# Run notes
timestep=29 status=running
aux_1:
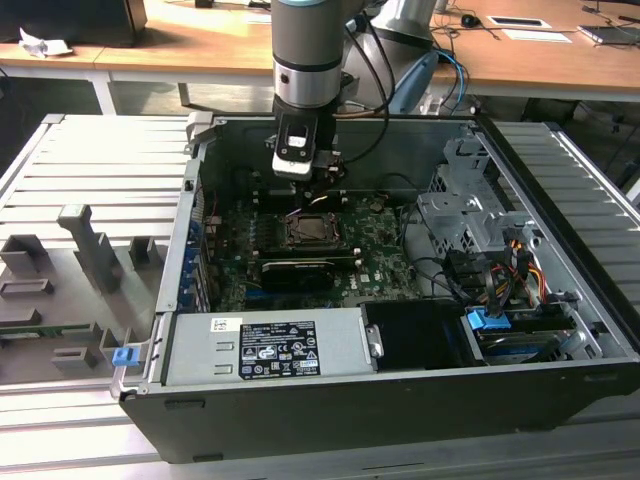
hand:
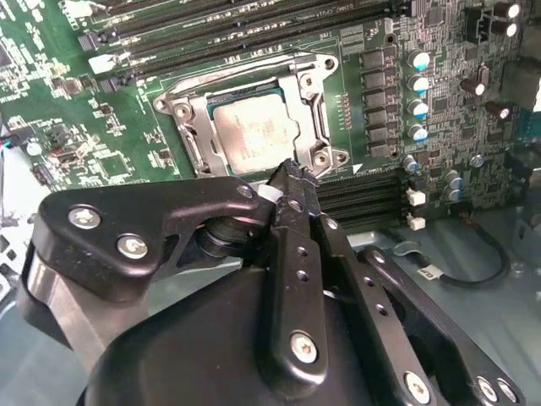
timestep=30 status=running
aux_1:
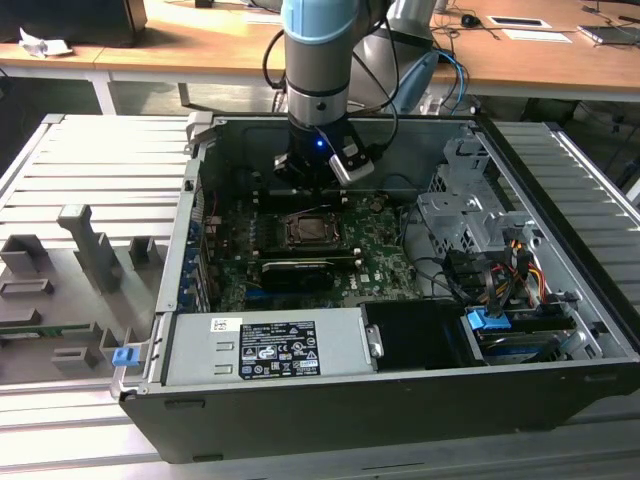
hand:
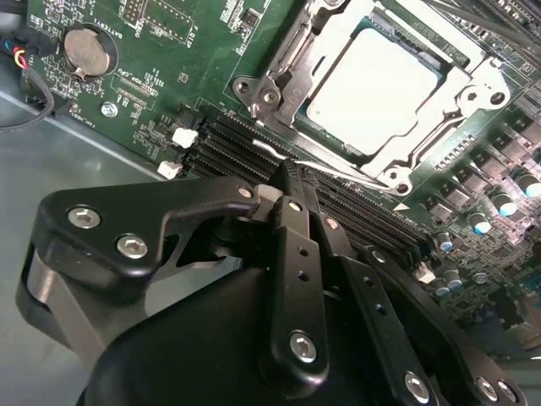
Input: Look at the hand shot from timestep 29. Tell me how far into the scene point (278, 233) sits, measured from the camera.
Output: 9.8 centimeters
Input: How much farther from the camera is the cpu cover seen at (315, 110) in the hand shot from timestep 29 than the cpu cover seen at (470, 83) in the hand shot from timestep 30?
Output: 5.0 centimeters
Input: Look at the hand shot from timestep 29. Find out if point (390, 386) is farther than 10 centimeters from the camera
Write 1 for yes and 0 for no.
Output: 0
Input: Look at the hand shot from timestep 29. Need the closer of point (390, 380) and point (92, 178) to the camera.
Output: point (390, 380)
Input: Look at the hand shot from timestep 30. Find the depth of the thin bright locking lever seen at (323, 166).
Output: 16.9 centimeters
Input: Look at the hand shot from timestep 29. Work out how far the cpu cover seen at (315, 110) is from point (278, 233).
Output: 10.6 centimeters
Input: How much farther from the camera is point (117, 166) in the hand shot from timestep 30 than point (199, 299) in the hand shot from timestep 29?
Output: 10.0 centimeters
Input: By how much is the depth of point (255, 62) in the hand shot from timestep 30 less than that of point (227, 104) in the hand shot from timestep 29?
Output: 3.5 centimeters
